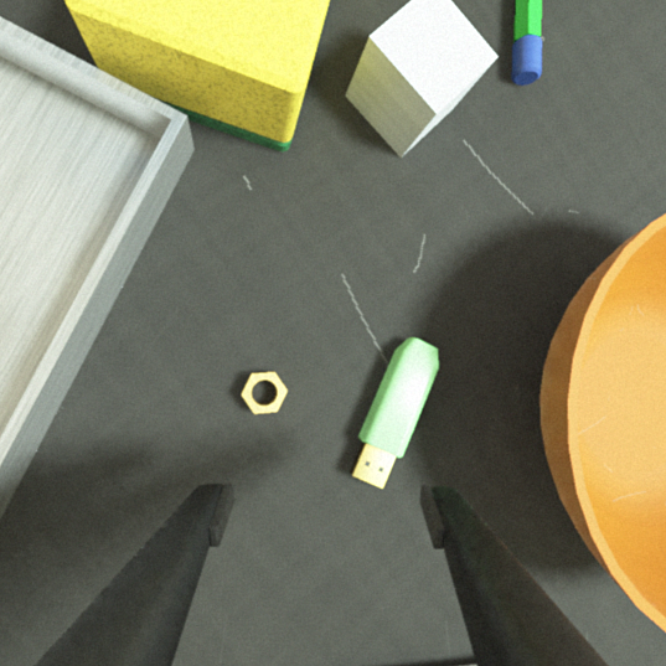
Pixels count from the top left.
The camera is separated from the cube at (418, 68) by 13.2 cm.
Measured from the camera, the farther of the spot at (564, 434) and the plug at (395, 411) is the plug at (395, 411).
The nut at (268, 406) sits 14.1 cm from the camera.
